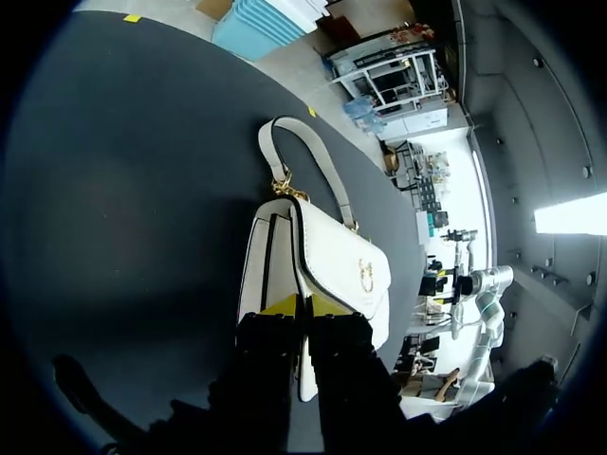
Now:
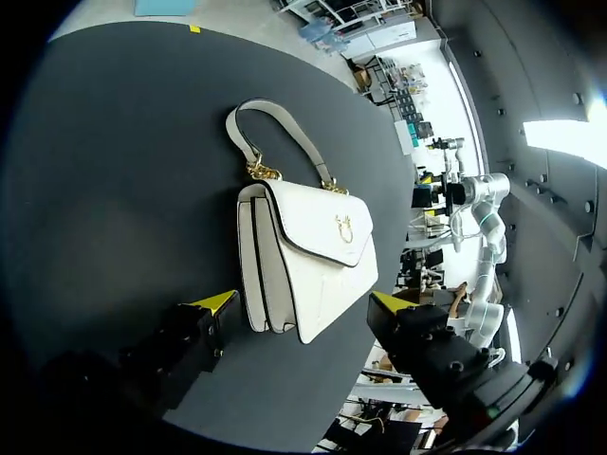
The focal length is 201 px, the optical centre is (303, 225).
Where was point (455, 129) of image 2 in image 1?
[470, 221]
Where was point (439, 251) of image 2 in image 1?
[436, 338]
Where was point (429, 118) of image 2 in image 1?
[446, 208]
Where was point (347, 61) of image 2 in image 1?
[380, 142]
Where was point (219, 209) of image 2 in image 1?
moved
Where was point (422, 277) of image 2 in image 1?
[415, 361]
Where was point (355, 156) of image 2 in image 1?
[389, 247]
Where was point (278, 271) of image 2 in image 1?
hidden
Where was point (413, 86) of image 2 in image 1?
[437, 175]
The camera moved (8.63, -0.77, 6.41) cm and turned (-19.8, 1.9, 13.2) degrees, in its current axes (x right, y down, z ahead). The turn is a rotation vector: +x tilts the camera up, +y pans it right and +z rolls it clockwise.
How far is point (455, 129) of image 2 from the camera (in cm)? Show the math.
In image 1: (470, 221)
Lens distortion: too large to triangulate
Depth ≈ 340.8 cm
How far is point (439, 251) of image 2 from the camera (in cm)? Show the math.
In image 1: (436, 338)
Lens distortion: too large to triangulate
Depth ≈ 209.2 cm
